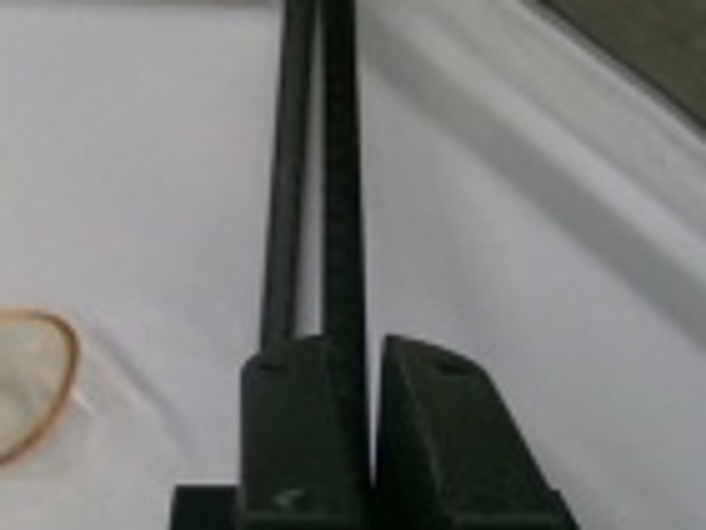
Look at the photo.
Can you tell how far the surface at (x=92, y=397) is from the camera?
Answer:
About 6 in from the camera.
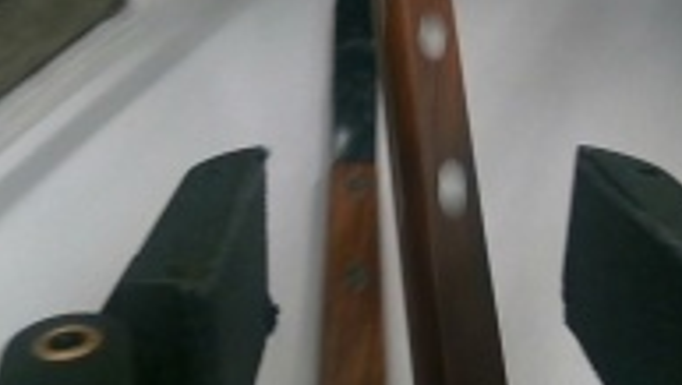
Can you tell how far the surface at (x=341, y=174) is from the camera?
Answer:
About 8 in from the camera.
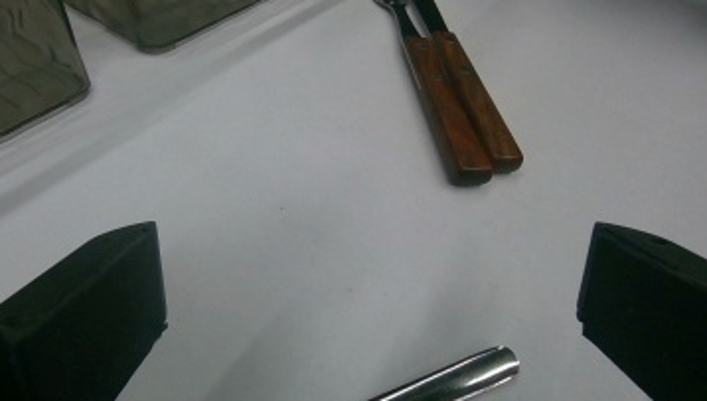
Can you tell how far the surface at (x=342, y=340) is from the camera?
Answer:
About 5 in from the camera.
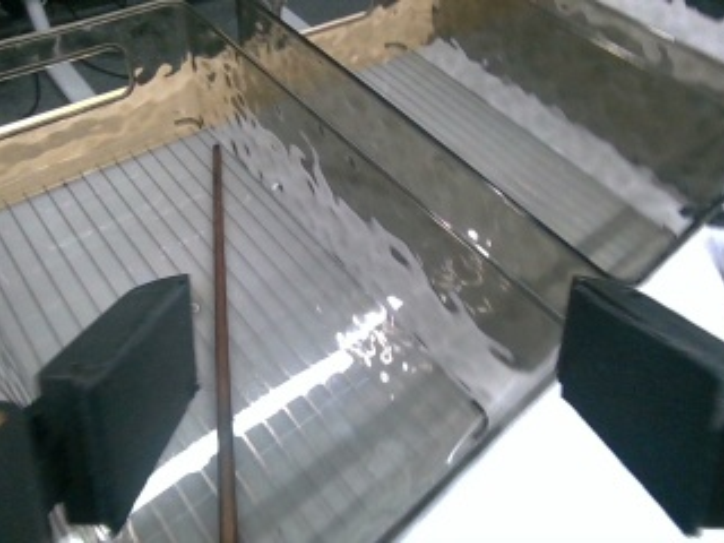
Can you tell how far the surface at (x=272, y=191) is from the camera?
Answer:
About 11 in from the camera.
